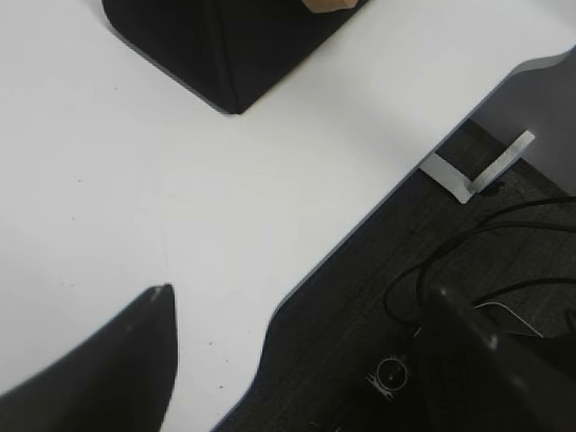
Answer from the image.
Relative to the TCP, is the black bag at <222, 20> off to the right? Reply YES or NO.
NO

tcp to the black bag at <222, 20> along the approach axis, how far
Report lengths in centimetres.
23.2 centimetres

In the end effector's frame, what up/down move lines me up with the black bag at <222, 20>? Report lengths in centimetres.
up 5.4 centimetres

